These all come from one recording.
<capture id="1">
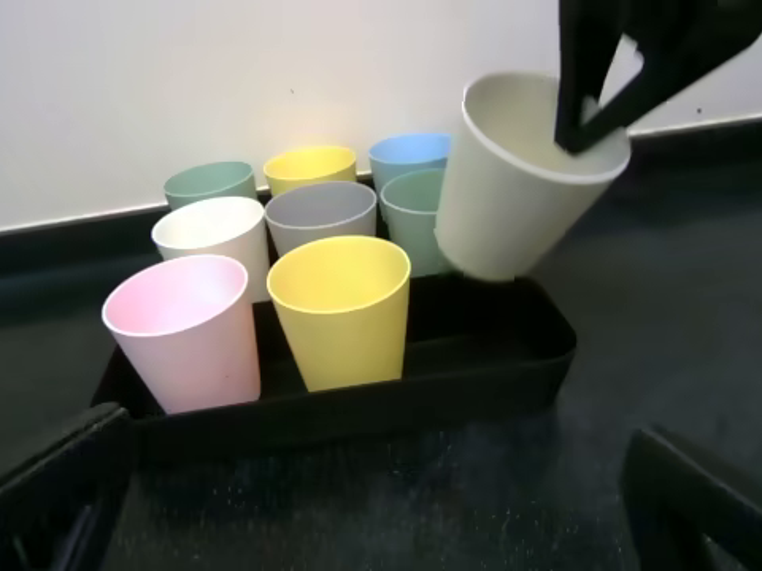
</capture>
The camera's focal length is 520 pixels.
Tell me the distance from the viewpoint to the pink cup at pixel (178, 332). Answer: 0.236 m.
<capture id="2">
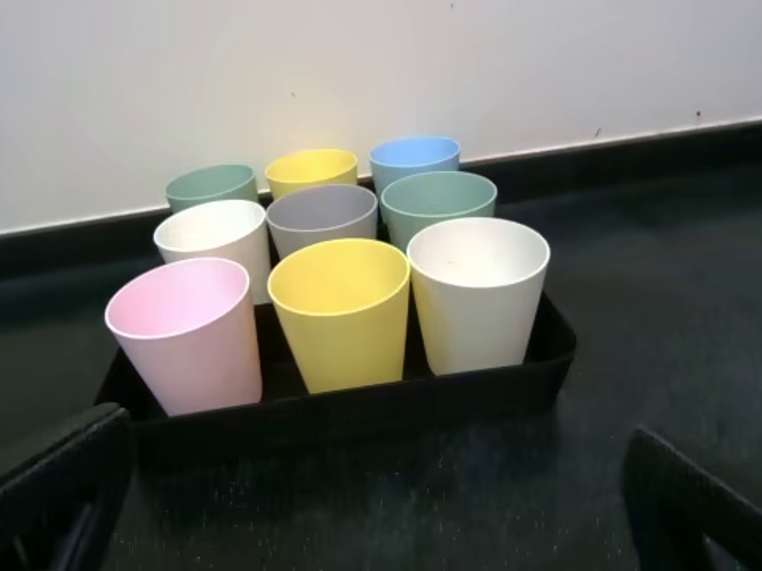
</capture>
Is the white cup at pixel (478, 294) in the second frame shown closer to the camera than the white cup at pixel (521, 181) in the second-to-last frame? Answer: Nope.
